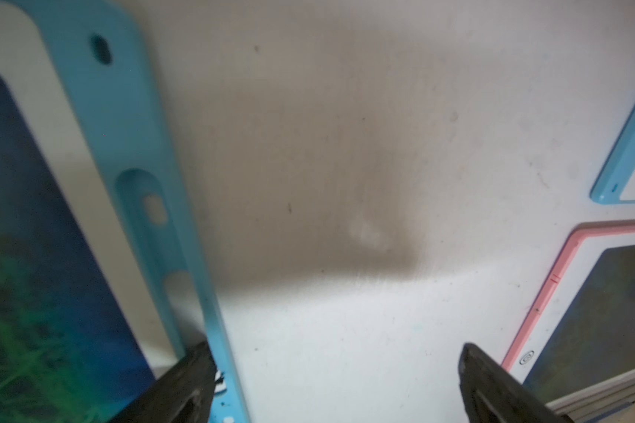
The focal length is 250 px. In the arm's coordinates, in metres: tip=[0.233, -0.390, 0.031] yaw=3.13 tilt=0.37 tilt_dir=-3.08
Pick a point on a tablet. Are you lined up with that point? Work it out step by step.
Tablet: pixel (612, 312)
Where the gripper would land: (324, 324)
Offset right in the picture ≈ 0.229 m
Offset up in the picture ≈ -0.062 m (measured in the arm's xy plane; from this camera angle, the point appears above the landing spot)
Picture right, in the arm's axes = (cos(yaw), sin(yaw)) = (cos(3.13), sin(3.13)) = (-1.000, 0.012)
Picture up, in the arm's axes = (-sin(yaw), cos(yaw)) = (-0.012, -1.000)
Move = offset right × picture right + offset up × picture up = 0.229 × (-1.000, 0.012) + (-0.062) × (-0.012, -1.000) = (-0.228, 0.065) m
Target = tip + move = (0.233, -0.390) + (-0.228, 0.065) = (0.005, -0.325) m
Distance to move = √((-0.228)² + 0.065²) = 0.237 m
Lined up (within 0.02 m)? 0.237 ≥ 0.02, so no
